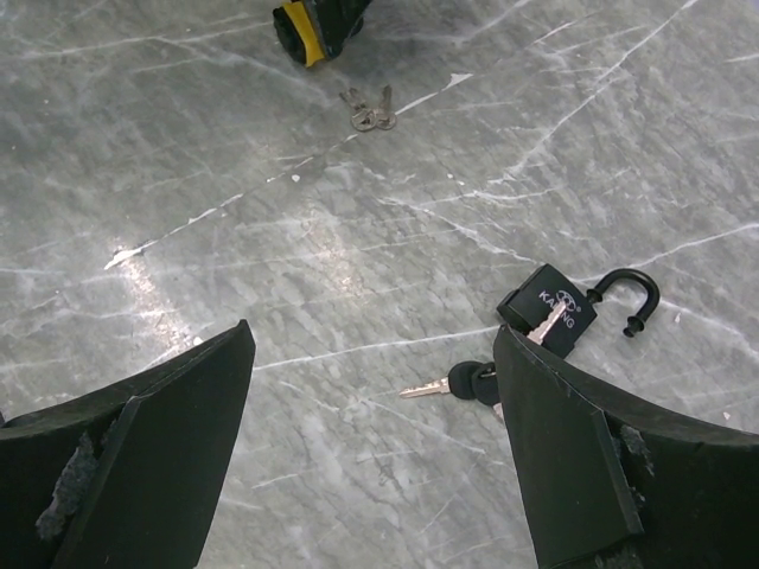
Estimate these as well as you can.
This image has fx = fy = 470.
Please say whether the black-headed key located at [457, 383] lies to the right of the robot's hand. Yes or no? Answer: yes
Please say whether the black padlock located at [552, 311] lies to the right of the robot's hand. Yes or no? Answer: yes
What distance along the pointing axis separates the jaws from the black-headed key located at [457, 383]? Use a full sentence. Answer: The approach depth from the fingertips to the black-headed key located at [457, 383] is about 7.3 cm.
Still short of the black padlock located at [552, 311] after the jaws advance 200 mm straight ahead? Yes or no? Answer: no
